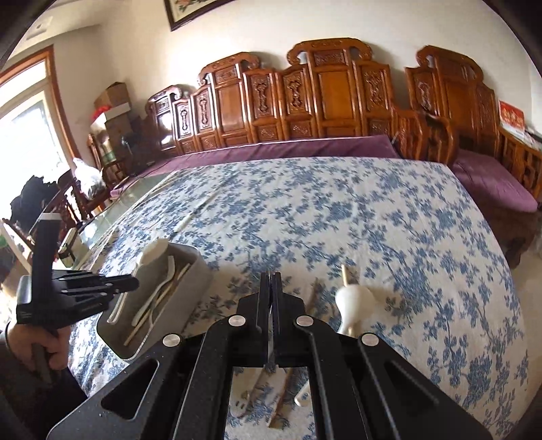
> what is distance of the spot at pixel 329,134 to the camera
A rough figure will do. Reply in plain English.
112 centimeters, roughly.
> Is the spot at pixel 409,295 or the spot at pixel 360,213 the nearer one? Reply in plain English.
The spot at pixel 409,295 is nearer the lens.
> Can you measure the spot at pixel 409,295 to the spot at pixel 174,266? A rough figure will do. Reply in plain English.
Around 39 centimeters.
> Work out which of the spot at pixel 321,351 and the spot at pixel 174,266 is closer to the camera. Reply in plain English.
It looks like the spot at pixel 321,351 is nearer.
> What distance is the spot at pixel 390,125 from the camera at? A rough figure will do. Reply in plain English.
94 centimeters.
